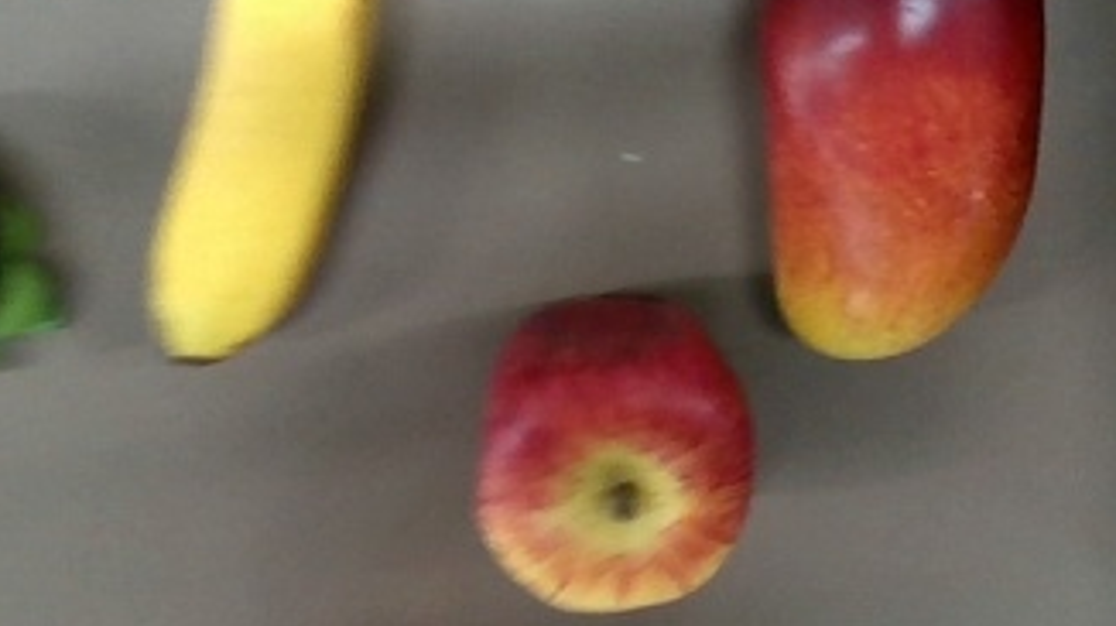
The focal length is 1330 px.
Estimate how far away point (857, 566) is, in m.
0.369
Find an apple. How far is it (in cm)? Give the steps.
Pixel: (614, 484)
Edge pixels: (614, 295), (614, 610)
Apparent span = 610 − 295 = 315 px
Real span ≈ 7.3 cm
Depth = focal length × real span ÷ apparent span = 1330 × 7.3 ÷ 315 = 30.8 cm
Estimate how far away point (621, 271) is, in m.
0.341
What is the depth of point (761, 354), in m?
0.350
